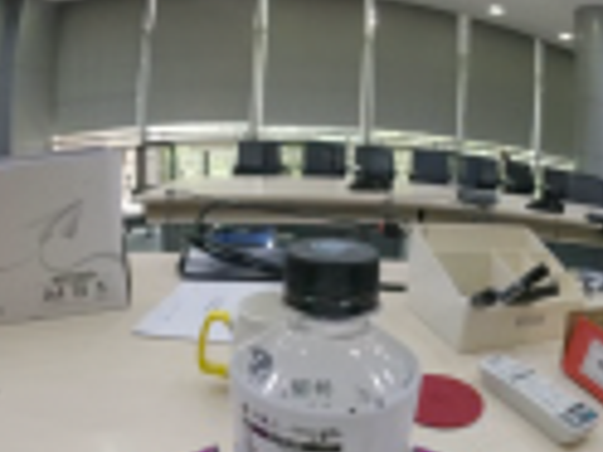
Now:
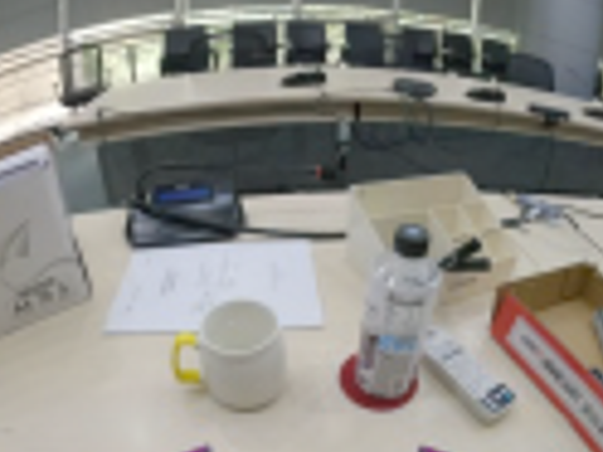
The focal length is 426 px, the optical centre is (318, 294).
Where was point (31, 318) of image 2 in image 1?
[61, 310]
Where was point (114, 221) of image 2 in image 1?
[167, 259]
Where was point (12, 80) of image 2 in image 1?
hidden
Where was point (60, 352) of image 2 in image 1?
[82, 341]
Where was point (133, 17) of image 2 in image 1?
[209, 121]
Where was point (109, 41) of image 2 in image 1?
[184, 143]
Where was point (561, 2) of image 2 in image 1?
out of view
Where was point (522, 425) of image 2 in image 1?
out of view
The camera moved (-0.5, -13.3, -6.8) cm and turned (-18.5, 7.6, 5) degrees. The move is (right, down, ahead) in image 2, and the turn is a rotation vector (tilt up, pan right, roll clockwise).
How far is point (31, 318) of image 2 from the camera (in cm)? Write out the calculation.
In image 1: (61, 310)
Lens distortion: too large to triangulate
Depth by eye: about 51.2 cm
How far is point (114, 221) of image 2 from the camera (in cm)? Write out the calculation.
In image 1: (167, 259)
Lens distortion: too large to triangulate
Depth by eye: about 75.6 cm
